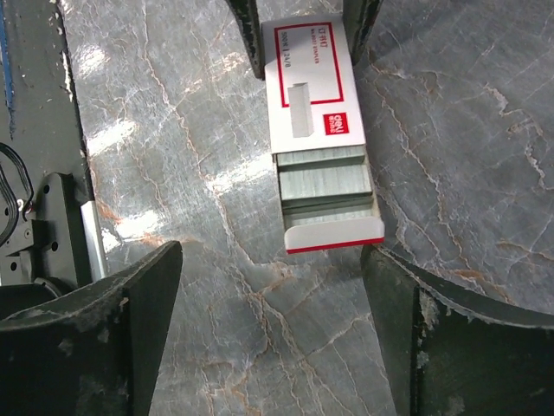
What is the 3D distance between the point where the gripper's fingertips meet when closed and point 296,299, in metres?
0.032

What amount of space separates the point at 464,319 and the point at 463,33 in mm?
138

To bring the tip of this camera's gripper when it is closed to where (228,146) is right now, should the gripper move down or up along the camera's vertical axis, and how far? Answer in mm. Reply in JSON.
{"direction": "up", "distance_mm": 53}

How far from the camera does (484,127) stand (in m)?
0.143

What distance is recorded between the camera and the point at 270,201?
175 millimetres

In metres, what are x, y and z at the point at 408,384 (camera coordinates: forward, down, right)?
(0.098, 0.052, 0.039)

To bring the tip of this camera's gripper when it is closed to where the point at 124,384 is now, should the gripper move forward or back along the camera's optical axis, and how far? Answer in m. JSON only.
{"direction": "back", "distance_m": 0.059}

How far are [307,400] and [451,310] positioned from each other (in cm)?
10.6

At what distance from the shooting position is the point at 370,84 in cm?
16.3

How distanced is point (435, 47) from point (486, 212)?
3.10 inches

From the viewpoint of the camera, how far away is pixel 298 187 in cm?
13.7

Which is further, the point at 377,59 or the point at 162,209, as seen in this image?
the point at 162,209

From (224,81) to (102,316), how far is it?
6.01 inches

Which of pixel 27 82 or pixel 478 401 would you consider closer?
pixel 478 401

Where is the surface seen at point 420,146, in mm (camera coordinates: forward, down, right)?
(152, -28, 65)

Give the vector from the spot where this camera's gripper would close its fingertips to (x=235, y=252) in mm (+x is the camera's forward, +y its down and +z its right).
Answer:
(29, 5, -19)

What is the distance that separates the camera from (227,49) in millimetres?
197

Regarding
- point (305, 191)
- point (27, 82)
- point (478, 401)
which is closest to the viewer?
point (478, 401)

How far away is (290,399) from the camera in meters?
0.158

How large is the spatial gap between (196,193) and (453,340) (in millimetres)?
150

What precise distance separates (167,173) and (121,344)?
128 mm

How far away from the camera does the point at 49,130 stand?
0.804ft

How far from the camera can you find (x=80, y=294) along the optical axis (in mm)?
91

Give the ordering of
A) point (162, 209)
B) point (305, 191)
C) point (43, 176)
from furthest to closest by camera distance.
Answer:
point (43, 176)
point (162, 209)
point (305, 191)

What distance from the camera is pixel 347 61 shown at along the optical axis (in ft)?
0.491

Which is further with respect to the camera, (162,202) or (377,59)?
(162,202)

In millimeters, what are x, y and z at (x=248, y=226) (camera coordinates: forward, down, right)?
(178, 9, -14)
